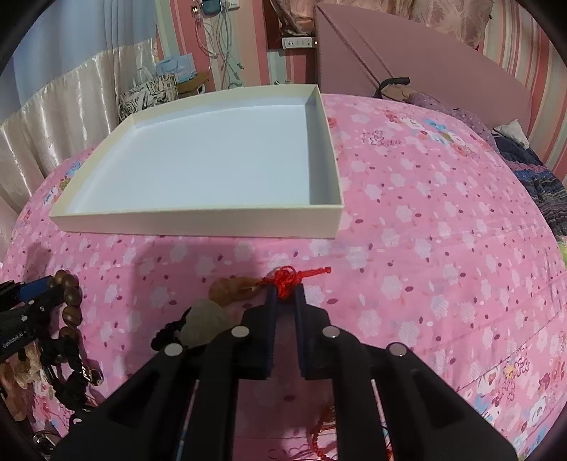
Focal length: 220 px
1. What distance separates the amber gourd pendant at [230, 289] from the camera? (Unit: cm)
13.1
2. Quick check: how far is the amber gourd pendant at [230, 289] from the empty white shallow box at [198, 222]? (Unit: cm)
5.1
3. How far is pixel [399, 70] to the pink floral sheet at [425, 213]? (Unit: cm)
109.1
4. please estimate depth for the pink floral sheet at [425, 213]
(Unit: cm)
15.4
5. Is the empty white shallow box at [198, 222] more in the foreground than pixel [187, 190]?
yep
